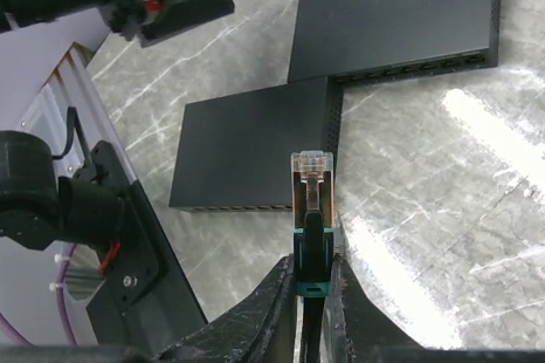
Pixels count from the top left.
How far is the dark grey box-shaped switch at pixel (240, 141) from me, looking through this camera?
383 mm
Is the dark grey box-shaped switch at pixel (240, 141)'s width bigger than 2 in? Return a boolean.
True
